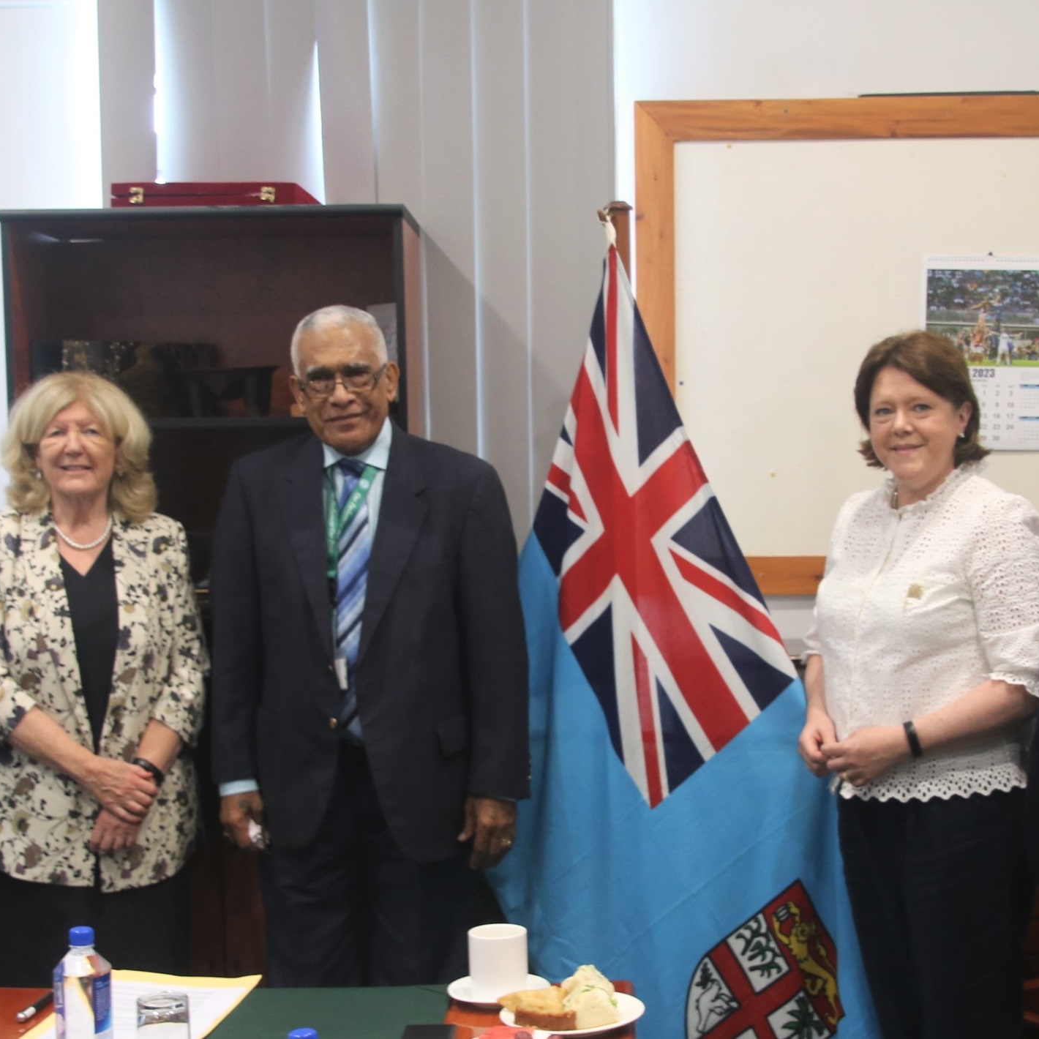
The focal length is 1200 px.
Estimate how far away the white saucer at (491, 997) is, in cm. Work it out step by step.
Endpoints: (447, 987), (551, 985)
Actual size ~ 13.2 cm
Apparent size = sqrt((551 - 447)**2 + (987 - 985)**2) = 104 px
Depth = focal length * actual size / apparent size = 1200 * 13.2 / 104 = 152.3 cm
